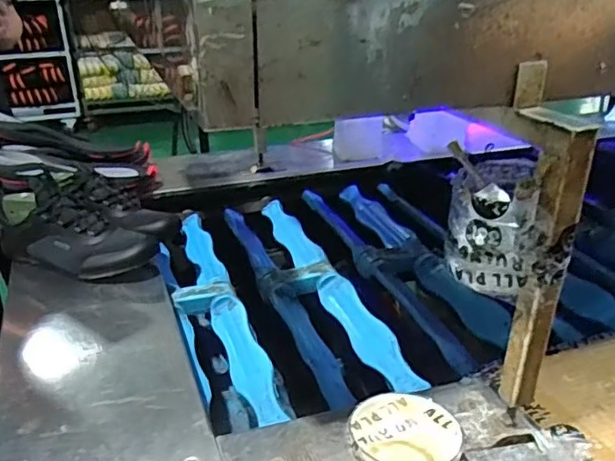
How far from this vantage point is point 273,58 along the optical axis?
0.46 metres

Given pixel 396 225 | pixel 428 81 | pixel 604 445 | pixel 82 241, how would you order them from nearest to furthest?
pixel 428 81 < pixel 604 445 < pixel 82 241 < pixel 396 225

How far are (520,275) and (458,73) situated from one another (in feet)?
0.61

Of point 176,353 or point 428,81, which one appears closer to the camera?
point 428,81

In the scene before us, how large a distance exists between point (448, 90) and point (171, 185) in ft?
3.24

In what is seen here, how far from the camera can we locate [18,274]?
1.01 m

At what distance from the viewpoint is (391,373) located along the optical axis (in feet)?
2.63

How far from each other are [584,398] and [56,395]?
0.62m

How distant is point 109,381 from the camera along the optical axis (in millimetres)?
700

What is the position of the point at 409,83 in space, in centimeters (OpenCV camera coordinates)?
(8.2, -11.7, 50.0)

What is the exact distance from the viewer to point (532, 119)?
52.3 centimetres

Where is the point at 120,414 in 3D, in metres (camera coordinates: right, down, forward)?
(-0.216, 0.212, 0.640)

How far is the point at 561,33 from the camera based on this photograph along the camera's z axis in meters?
0.54

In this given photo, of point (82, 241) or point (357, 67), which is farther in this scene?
point (82, 241)

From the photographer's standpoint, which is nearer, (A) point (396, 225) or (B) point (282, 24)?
(B) point (282, 24)

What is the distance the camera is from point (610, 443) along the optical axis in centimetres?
60.2

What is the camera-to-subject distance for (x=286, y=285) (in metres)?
1.02

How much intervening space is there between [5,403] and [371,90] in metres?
0.54

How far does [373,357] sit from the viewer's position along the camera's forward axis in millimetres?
848

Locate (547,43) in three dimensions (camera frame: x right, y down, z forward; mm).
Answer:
(203, -156, 535)

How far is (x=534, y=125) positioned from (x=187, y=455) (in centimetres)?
45.6

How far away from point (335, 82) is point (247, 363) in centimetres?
47.4

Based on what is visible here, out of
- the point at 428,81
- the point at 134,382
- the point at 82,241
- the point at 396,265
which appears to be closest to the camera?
the point at 428,81
